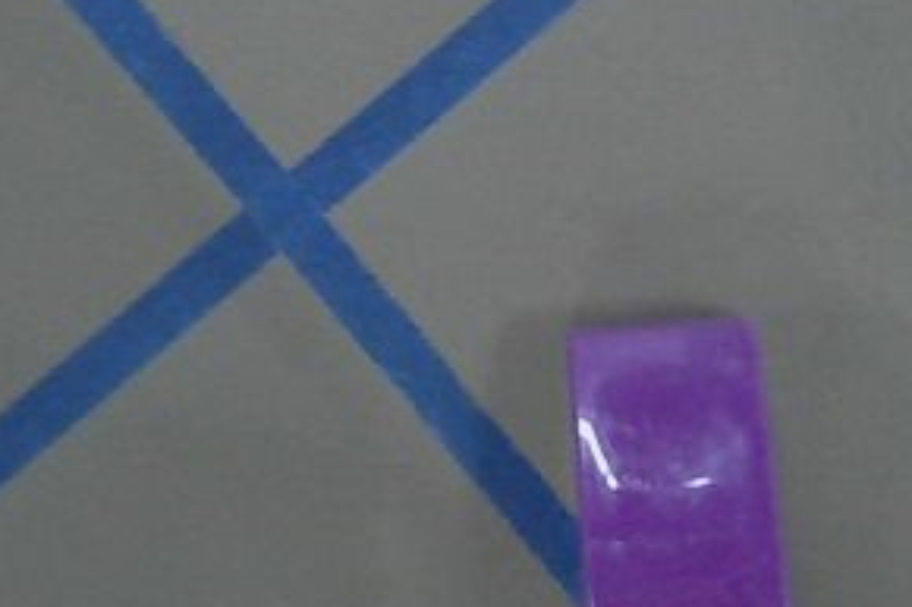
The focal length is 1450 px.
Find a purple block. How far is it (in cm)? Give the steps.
Pixel: (677, 489)
Endpoints: (583, 510), (774, 494)
Apparent size = √((774 - 583)² + (510 - 494)²) = 192 px
Real size ≈ 3.0 cm
Distance from the camera = focal length × real size / apparent size = 1450 × 3.0 / 192 = 22.7 cm
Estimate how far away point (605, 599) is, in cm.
22.3
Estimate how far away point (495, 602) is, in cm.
25.6
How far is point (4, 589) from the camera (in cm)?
25.8
